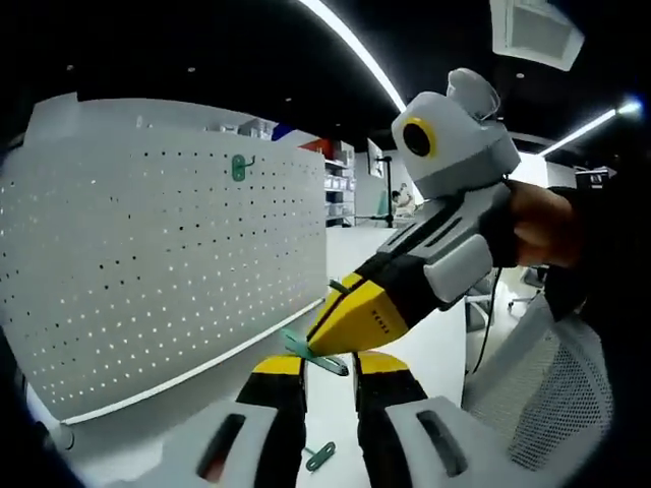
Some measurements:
| greater camera distance (pixel (148, 200), pixel (455, 89)) | pixel (148, 200) |
| depth reading for pixel (167, 191) | 0.22 m |
| pixel (154, 320) z distance from camera | 0.21 m |
| measured depth of pixel (163, 241) | 0.22 m |
| pixel (240, 170) depth | 0.31 m |
| measured depth of pixel (368, 93) | 2.94 m |
| Euclidean pixel (455, 89)–pixel (148, 200) | 0.32 m |
